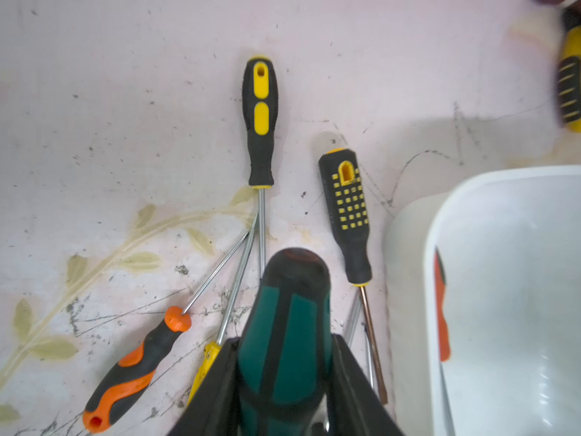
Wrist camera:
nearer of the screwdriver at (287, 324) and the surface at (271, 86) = the screwdriver at (287, 324)
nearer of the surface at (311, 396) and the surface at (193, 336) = the surface at (311, 396)
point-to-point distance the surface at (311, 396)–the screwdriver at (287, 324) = 0.7 inches
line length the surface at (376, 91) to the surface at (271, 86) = 3.6 inches
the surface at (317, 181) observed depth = 7.6 inches
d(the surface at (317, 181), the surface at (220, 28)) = 5.2 inches
